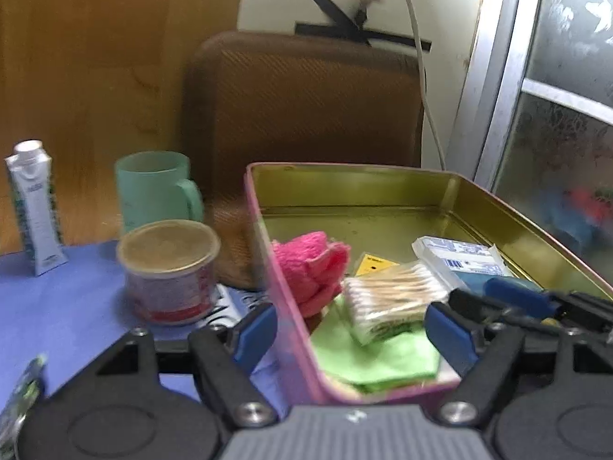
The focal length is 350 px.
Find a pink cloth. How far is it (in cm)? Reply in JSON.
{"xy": [313, 264], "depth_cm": 24.2}
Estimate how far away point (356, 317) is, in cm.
24.0
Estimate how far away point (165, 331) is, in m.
0.233
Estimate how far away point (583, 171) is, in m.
0.468
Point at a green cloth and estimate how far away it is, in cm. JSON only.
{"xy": [406, 359], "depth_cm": 22.3}
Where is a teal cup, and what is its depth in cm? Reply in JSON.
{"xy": [157, 188], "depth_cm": 29.2}
